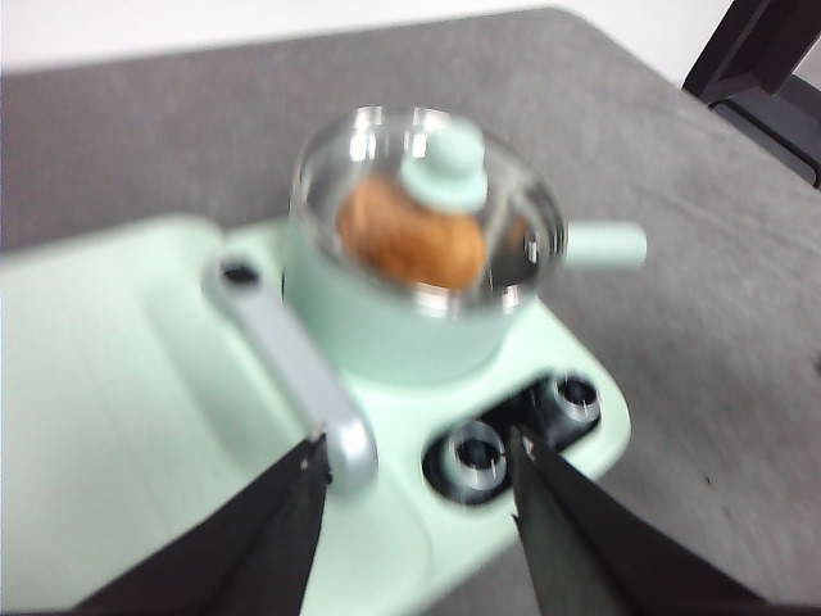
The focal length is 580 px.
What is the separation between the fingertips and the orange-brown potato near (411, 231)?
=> Looks like 21 cm.
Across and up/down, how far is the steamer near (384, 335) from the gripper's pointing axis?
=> Shift 2 cm to the left and 5 cm down.
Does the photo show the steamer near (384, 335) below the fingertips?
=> No.
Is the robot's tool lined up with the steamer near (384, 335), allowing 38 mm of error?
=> No
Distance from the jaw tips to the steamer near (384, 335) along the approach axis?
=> 18 cm more.
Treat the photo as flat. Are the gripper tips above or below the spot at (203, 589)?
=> In the photo, the gripper tips are above the spot at (203, 589).
